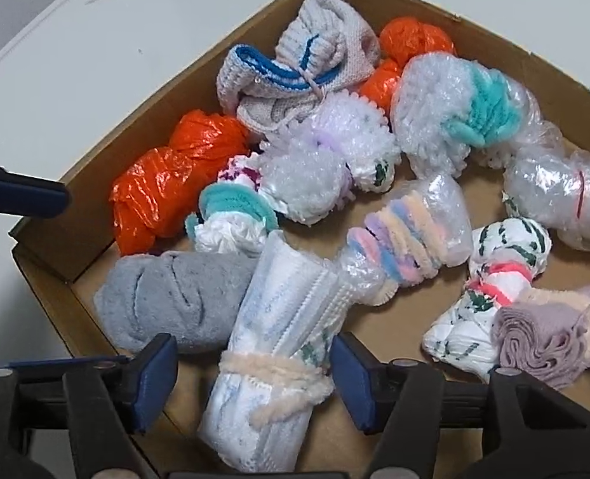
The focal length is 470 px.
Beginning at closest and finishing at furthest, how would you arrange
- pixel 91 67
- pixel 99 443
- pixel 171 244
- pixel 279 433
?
pixel 99 443
pixel 279 433
pixel 171 244
pixel 91 67

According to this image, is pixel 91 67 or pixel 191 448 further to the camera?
pixel 91 67

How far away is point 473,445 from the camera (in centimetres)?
13.3

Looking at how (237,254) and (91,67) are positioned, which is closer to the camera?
(237,254)

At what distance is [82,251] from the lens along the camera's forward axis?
0.645ft

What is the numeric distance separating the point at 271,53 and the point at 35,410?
17.9cm

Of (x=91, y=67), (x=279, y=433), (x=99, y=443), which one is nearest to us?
(x=99, y=443)

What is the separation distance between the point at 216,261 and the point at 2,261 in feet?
0.494

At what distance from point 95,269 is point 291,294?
113mm

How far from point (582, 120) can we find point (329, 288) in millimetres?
132

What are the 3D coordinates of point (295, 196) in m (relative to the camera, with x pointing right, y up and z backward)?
(0.000, 0.015, -0.166)

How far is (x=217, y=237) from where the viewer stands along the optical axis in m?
0.165

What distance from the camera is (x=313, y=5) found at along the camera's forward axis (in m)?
0.192

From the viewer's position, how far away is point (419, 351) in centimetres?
16.3

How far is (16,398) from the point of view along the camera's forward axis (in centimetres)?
7.1

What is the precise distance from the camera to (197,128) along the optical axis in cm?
18.9

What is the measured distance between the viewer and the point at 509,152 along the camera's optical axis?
0.543ft

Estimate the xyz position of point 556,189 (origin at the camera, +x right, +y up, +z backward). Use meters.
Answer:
(0.095, 0.018, -0.148)

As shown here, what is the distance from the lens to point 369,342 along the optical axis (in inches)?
6.60

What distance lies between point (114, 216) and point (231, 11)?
0.523ft

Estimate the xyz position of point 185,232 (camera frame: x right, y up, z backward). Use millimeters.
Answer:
(-47, 3, -197)

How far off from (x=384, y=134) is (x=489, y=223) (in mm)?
55

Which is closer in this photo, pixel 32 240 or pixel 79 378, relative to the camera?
pixel 79 378
